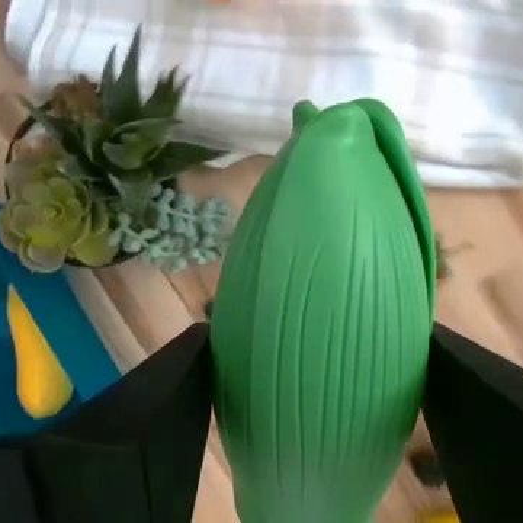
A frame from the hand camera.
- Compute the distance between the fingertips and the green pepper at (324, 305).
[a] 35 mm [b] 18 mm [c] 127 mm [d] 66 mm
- [a]
